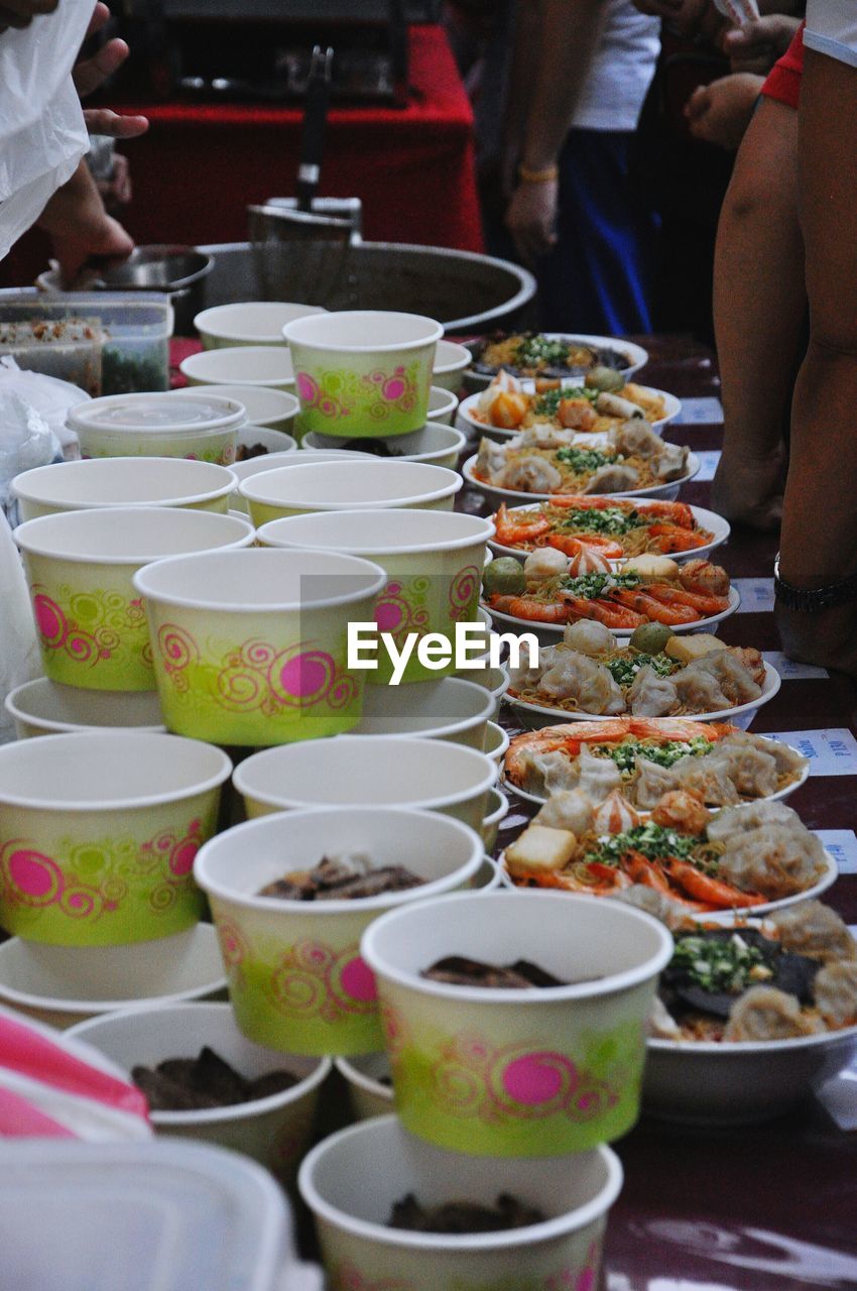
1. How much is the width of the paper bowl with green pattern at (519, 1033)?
0.4 ft
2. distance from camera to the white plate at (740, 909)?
4.4 ft
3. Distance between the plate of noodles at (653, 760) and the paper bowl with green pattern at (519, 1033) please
1.6 ft
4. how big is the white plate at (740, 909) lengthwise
0.6 ft
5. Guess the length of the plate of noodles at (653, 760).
0.7 ft
